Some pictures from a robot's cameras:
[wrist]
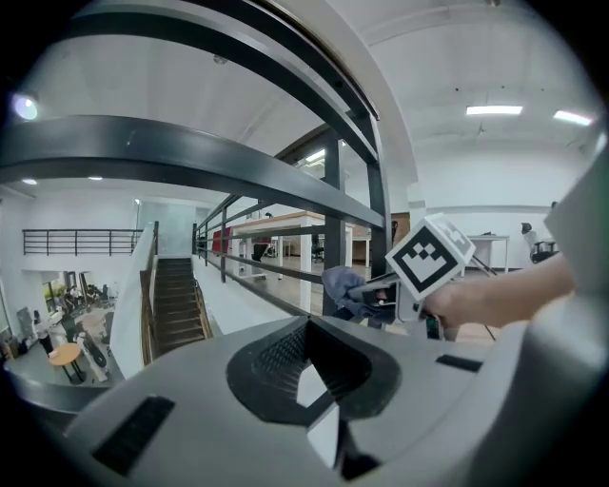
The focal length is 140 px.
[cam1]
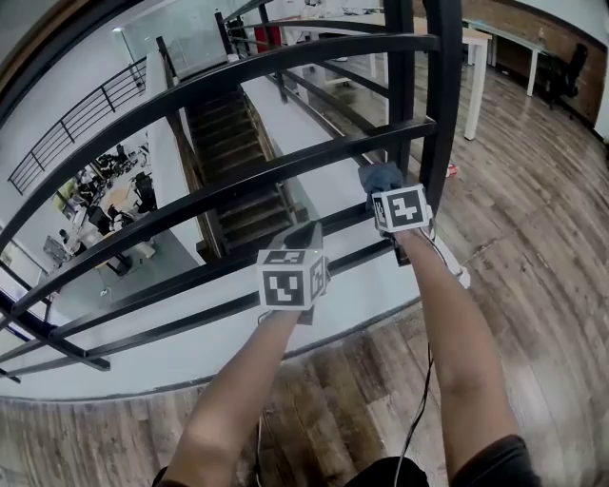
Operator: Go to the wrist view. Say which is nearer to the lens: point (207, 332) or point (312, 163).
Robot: Point (207, 332).
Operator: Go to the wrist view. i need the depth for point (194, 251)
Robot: 4.73 meters.
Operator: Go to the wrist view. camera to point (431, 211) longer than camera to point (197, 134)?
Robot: Yes.
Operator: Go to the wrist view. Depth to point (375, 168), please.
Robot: 0.35 meters.
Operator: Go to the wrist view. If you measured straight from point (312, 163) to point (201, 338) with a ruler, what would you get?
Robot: 5.53 meters.
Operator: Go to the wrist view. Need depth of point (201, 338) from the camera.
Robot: 2.69 meters.
